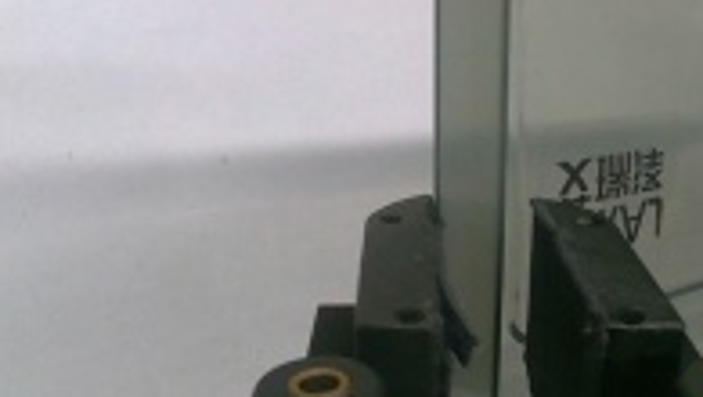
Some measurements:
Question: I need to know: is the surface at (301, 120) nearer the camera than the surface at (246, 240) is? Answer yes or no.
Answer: No

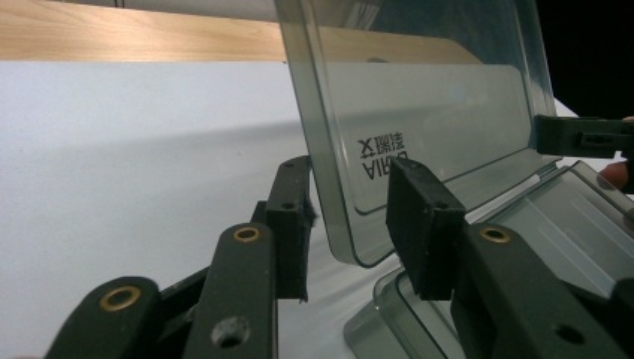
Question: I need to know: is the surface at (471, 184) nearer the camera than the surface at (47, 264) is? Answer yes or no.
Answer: No

